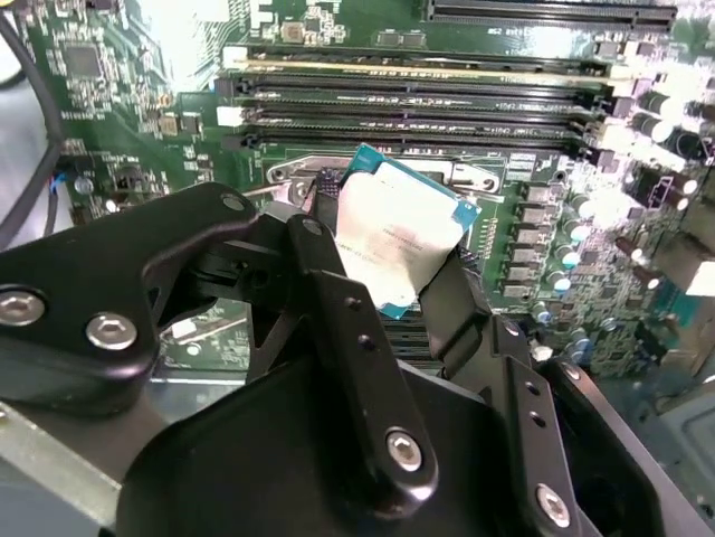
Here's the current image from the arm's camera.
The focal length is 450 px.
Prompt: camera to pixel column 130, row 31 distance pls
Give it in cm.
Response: 16.7 centimeters from the camera.

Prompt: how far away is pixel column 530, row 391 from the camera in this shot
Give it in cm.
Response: Around 9.4 centimeters.

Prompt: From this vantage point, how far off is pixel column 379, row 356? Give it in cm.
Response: That's 7.6 centimeters.

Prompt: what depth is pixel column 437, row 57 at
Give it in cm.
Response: Looks like 17.1 centimeters.

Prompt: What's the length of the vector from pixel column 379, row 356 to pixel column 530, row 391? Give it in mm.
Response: It comes to 39 millimeters.

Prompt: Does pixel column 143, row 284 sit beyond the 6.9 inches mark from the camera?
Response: no

